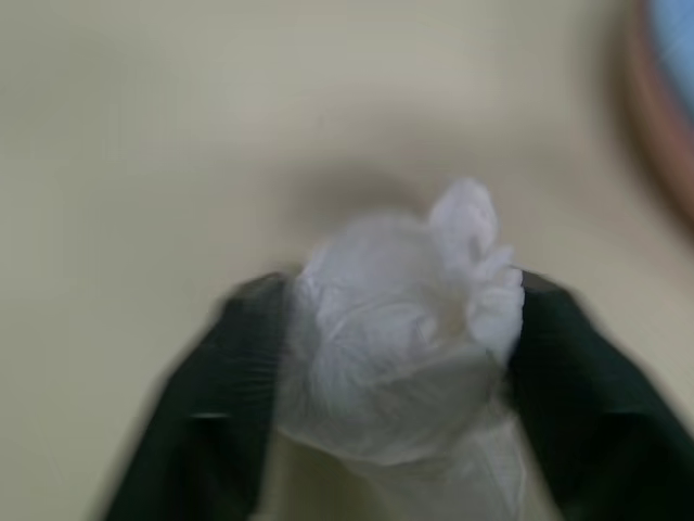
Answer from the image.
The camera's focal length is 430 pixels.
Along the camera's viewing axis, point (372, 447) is 7.8cm out.
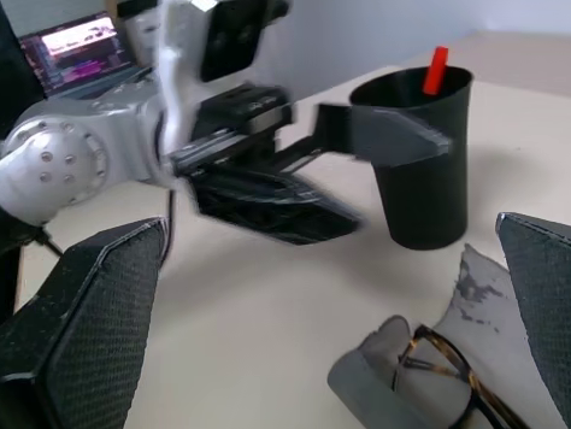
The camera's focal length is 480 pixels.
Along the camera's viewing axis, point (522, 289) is 9.2cm out.
